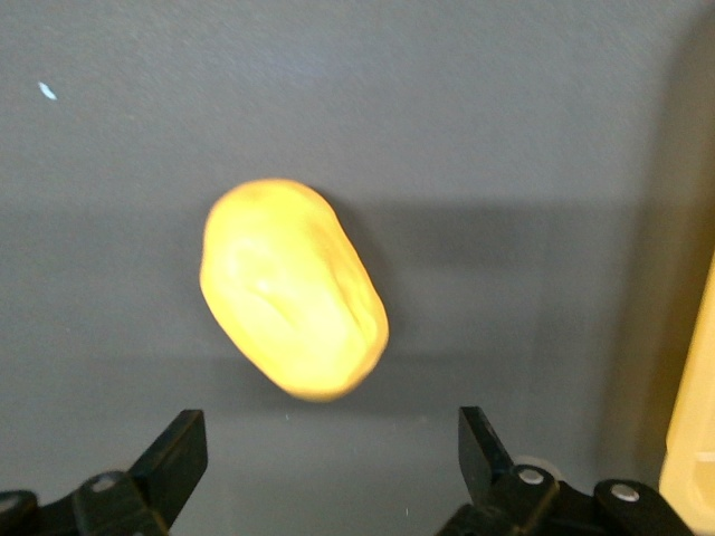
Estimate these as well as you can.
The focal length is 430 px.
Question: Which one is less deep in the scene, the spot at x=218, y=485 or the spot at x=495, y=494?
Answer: The spot at x=495, y=494 is closer.

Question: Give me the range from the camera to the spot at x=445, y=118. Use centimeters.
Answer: I'd say 18.2 centimeters.

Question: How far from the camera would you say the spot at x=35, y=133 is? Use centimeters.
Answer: It's 18.0 centimeters away.

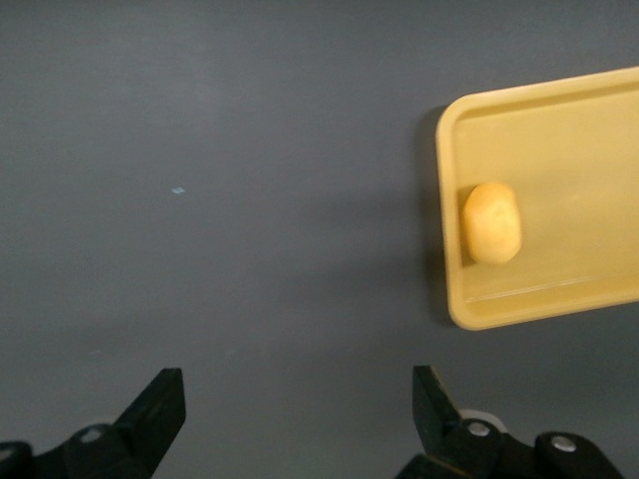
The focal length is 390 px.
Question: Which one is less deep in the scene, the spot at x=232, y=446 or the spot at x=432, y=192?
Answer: The spot at x=432, y=192 is closer.

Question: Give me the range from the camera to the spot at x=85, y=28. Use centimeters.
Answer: I'd say 37.6 centimeters.

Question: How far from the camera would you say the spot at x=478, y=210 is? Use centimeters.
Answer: It's 40.4 centimeters away.

